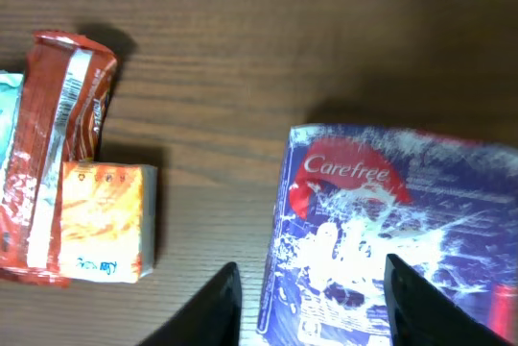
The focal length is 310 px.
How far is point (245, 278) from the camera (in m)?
0.212
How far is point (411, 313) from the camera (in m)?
0.069
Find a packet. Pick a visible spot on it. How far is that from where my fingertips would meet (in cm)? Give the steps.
Where the fingertips would meet: pixel (303, 286), depth ~ 9.5 cm
Packet: pixel (71, 62), depth ~ 19.3 cm
Ahead = object depth - fingertip depth = 19.3 - 9.5 = 9.8 cm
Right of the fingertips ~ -14.6 cm
Down from the fingertips ~ -10.3 cm
Straight-line distance = sqrt(ahead**2 + right**2 + down**2) = sqrt(9.8**2 + (-14.6)**2 + (-10.3)**2) = 20.4 cm
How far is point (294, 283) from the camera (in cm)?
15.0
